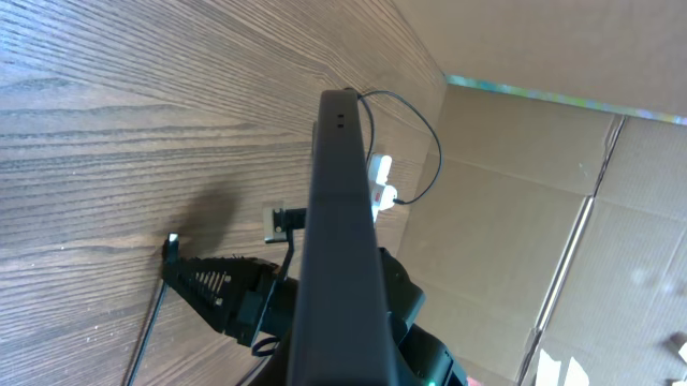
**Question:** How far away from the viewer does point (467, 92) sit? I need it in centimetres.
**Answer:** 102.5

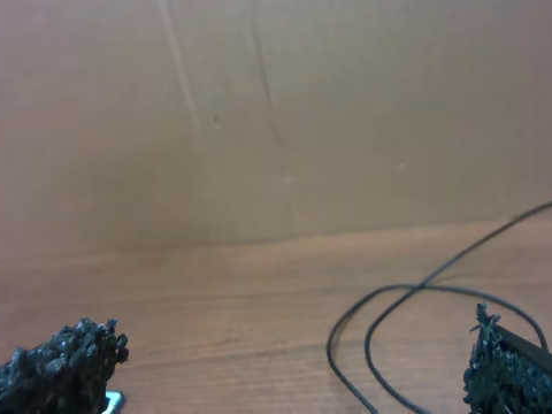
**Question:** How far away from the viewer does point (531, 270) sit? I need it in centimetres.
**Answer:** 44.8

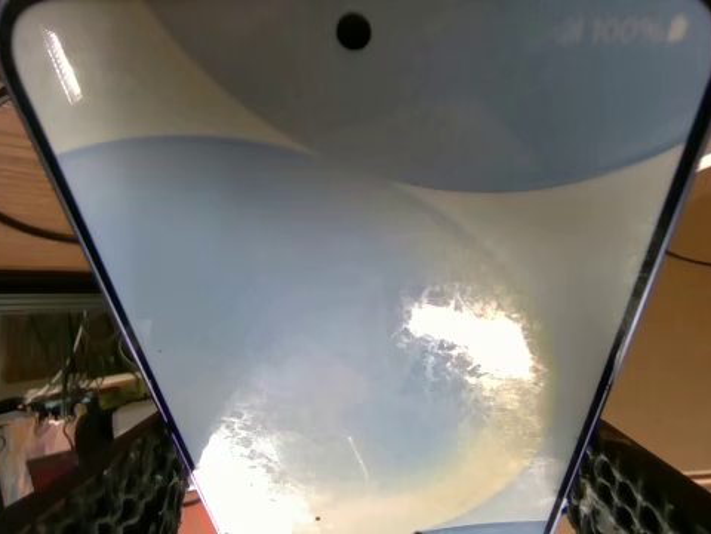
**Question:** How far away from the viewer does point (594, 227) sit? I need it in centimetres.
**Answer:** 6.1

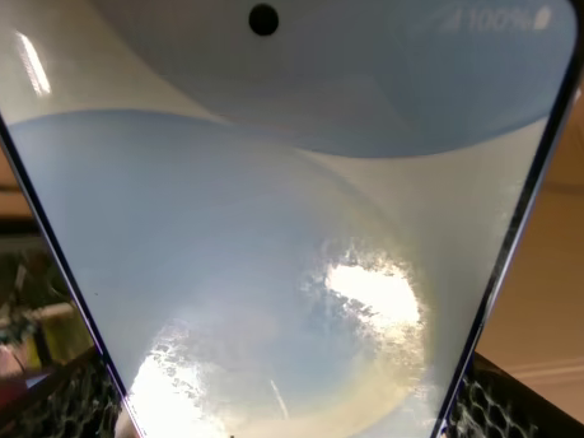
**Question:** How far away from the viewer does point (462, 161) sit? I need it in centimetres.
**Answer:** 6.0

